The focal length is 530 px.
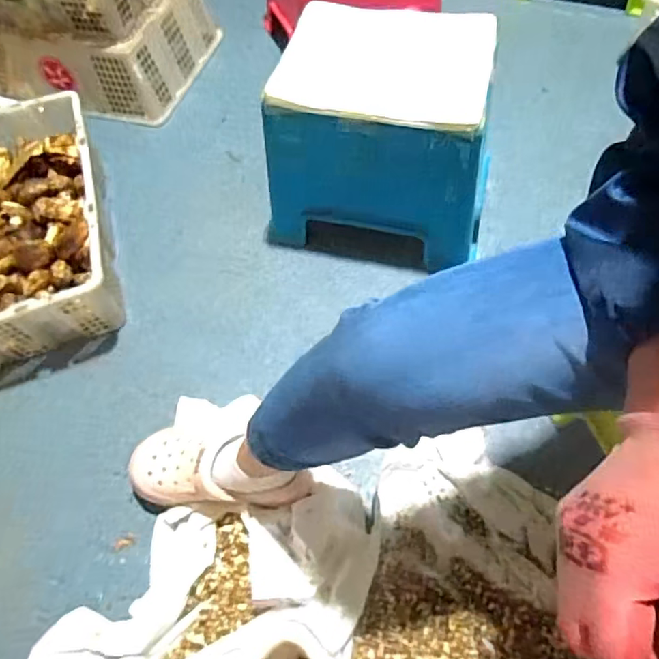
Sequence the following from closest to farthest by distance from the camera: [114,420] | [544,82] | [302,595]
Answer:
[302,595], [114,420], [544,82]

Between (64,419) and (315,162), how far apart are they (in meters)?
0.555

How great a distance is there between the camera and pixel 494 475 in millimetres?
763

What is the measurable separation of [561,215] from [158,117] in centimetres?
84.4

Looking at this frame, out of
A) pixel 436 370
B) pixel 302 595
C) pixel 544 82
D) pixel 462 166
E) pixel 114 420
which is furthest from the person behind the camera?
pixel 544 82

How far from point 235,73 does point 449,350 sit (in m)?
1.102

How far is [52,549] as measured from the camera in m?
0.764

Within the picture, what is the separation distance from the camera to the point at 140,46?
101.9 centimetres

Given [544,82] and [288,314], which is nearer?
[288,314]

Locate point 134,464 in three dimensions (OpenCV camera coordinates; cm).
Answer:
(-26.1, 17.8, 73.5)

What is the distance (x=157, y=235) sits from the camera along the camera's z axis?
98.7cm

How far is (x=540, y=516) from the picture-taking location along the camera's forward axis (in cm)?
73.1

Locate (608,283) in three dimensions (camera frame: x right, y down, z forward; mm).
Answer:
(175, -30, 334)

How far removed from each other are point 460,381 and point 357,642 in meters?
0.486

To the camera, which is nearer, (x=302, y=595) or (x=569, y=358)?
(x=569, y=358)

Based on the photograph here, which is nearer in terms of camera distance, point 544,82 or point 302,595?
point 302,595

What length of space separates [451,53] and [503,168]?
0.305 metres

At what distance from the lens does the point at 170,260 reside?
0.964 meters

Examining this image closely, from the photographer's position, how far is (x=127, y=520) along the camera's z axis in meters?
0.770

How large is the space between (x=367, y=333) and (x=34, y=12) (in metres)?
1.061

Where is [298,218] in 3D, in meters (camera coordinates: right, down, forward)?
(-0.052, -0.189, 0.886)

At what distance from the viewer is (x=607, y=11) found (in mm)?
1176

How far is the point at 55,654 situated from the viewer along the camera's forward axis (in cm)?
69.9
